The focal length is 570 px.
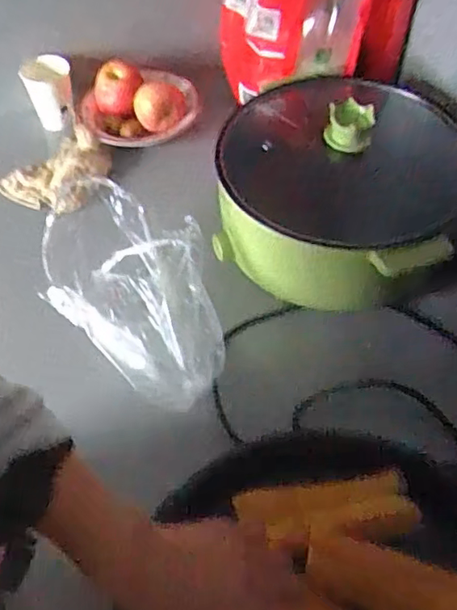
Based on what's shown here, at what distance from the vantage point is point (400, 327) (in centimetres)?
68.3

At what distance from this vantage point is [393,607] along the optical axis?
0.406 m

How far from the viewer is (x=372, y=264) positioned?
0.548 m

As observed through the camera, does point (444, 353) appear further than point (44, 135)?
No

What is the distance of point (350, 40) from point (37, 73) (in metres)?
0.440

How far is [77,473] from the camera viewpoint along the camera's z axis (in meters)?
0.338

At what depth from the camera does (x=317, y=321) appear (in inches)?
27.54

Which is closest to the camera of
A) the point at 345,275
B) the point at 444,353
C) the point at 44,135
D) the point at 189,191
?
the point at 345,275

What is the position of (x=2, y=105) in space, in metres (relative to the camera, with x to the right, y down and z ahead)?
(-0.353, -0.312, 0.877)

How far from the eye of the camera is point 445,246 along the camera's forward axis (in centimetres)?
54.0

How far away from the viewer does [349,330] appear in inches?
27.42

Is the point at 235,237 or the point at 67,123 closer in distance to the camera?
the point at 235,237

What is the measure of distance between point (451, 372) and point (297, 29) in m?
0.473

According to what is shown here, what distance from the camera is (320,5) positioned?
70.8 cm

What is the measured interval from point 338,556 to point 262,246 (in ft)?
0.946

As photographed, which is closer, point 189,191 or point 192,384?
point 192,384

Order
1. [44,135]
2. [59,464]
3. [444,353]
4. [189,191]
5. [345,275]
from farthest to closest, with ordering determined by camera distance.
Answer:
[44,135] > [189,191] > [444,353] > [345,275] > [59,464]

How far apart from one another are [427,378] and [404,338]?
2.30 inches

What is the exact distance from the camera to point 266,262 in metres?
0.582

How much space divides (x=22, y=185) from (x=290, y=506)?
568 mm

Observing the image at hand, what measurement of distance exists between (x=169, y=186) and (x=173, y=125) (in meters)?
0.092

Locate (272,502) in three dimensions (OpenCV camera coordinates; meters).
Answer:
(0.035, 0.158, 0.454)

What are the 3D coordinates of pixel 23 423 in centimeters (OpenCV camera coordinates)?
(-11.2, 6.5, 30.6)
